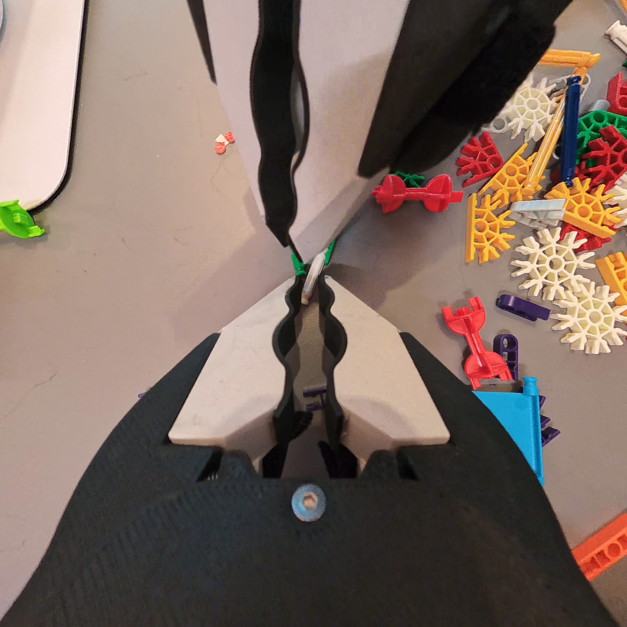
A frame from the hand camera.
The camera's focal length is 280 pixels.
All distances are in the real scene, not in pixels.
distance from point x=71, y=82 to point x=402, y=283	22.2 cm
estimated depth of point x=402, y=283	15.5 cm
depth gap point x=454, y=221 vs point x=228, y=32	8.2 cm
